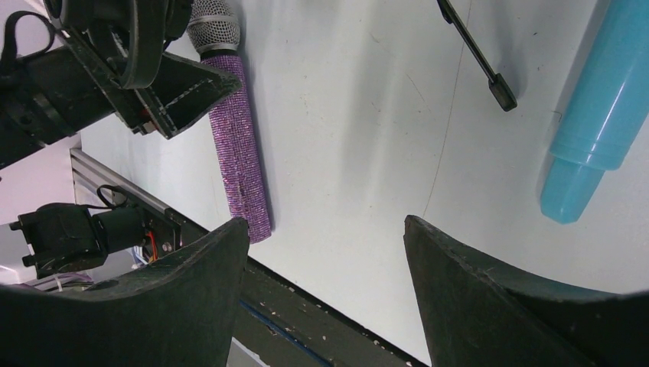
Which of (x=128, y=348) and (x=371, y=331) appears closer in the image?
(x=128, y=348)

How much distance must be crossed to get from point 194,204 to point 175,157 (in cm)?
7.0

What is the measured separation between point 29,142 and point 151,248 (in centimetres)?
30.6

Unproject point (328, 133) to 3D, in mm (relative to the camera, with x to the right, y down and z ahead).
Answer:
(1, -45, 287)

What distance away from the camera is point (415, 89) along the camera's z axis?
23.5cm

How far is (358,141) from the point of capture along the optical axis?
27.1 centimetres

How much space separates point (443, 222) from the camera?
0.241 meters

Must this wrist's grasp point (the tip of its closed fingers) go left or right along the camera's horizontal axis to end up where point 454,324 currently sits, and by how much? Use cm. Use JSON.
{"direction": "right", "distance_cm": 3.6}

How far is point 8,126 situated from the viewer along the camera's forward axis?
221mm

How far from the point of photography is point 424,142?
239 mm

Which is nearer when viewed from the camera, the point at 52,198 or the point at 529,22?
the point at 529,22

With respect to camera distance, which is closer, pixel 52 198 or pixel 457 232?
pixel 457 232

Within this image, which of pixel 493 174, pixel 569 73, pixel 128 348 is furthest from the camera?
pixel 493 174

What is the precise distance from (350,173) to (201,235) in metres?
0.250

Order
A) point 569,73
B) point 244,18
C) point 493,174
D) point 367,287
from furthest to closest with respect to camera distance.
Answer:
1. point 244,18
2. point 367,287
3. point 493,174
4. point 569,73

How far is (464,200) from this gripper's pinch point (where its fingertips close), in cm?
12.5

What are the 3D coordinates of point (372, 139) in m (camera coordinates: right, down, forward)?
(0.036, -0.036, 0.263)

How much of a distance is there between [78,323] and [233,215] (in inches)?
11.38

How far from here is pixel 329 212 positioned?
0.993 feet

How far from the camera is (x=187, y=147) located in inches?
16.59

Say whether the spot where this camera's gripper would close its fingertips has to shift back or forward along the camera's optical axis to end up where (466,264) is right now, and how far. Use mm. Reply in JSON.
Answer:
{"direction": "back", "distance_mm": 61}

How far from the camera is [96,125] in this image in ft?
1.894

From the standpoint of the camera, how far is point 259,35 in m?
0.315

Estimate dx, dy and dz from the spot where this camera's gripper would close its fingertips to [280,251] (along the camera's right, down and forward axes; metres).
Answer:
(-0.049, 0.053, 0.202)

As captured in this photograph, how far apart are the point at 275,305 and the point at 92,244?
264 mm

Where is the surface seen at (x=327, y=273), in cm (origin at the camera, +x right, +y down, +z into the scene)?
(0.1, 8.5, 31.7)
